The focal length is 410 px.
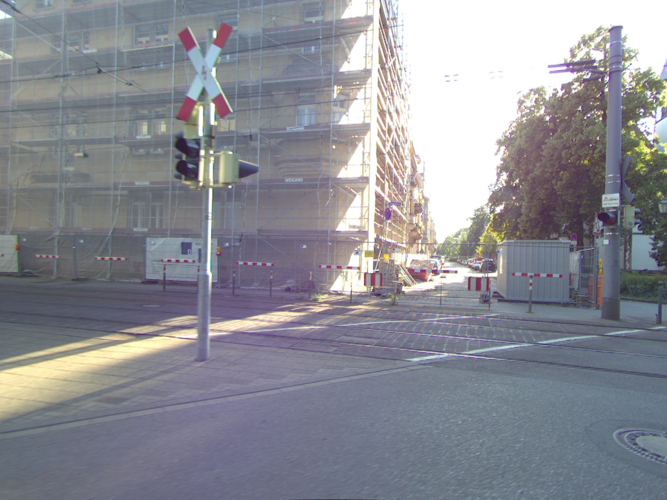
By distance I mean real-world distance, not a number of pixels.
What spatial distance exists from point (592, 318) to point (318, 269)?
910 centimetres

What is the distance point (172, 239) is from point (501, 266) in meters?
13.2

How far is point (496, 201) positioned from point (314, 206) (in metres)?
35.1

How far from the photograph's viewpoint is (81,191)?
20.7 m

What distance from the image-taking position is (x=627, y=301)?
15220 mm

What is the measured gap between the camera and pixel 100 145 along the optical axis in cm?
2083

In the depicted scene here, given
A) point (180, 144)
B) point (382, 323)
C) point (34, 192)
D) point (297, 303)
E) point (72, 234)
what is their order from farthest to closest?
point (34, 192) > point (72, 234) > point (297, 303) > point (382, 323) > point (180, 144)

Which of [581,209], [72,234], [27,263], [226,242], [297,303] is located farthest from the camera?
[581,209]

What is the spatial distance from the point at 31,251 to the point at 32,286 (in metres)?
5.70

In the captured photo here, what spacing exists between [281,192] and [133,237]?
25.9ft

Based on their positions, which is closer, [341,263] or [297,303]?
[297,303]

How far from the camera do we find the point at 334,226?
17629 mm

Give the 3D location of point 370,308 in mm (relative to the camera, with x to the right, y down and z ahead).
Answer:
(958, 1469, 10623)

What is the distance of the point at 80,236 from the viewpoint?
68.7ft

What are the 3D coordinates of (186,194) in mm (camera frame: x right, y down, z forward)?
(-6987, -2543, 19530)

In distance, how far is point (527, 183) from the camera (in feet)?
105

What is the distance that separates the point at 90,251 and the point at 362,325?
52.0 ft

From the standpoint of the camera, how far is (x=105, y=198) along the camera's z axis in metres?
20.7

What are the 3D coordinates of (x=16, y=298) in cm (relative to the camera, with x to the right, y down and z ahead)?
(-858, 125, 1118)

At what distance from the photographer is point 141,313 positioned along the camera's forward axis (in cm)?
901

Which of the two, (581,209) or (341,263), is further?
(581,209)

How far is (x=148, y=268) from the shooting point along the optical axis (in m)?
17.6

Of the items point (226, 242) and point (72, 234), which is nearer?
point (226, 242)
